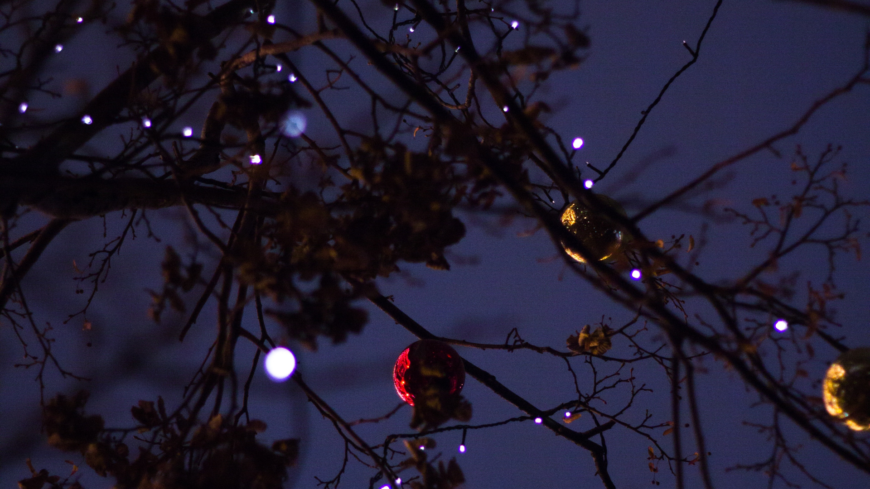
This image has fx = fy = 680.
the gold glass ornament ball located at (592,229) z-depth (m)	0.80
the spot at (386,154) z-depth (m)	0.60
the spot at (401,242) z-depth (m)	0.63
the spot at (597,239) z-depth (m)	0.80
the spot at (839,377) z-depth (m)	0.67
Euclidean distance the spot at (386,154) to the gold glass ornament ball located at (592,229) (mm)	314
